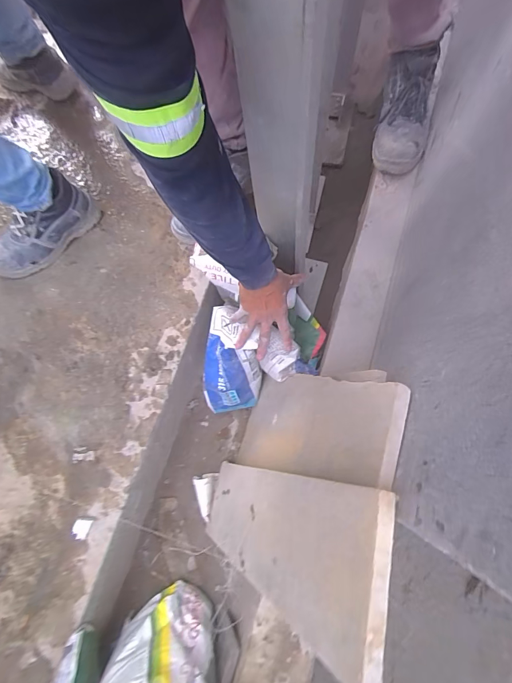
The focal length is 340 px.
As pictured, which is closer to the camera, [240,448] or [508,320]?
[508,320]

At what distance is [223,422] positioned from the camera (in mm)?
906

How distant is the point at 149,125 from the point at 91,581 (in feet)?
2.558

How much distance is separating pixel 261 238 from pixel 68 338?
0.557 metres

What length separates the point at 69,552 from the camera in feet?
2.229

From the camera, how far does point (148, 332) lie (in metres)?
0.778

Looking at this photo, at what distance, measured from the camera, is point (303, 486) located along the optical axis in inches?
18.87

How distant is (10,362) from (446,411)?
2.823 ft

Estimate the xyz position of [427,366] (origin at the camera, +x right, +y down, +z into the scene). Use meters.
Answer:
(0.186, 0.028, 0.374)

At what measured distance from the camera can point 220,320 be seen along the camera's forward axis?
0.721 metres

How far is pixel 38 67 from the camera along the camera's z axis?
90.9 centimetres

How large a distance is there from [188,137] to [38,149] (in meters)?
0.871

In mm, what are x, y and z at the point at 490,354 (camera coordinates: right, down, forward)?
(179, 10, 262)

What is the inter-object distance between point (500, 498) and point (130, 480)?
66.7 centimetres

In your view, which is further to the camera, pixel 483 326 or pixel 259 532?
pixel 259 532

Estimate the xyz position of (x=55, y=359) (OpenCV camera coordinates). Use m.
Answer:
(-0.454, 0.041, 0.778)

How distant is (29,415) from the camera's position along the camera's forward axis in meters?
0.747

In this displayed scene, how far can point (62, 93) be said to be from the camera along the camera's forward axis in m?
0.951

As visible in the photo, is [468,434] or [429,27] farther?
[429,27]

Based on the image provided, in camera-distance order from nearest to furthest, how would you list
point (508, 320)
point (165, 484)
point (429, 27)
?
point (508, 320), point (429, 27), point (165, 484)

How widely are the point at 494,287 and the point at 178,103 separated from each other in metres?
0.304

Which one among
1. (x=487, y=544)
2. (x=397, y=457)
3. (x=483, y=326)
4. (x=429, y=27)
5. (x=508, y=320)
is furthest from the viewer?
(x=429, y=27)

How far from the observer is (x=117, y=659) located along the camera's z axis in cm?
65.1
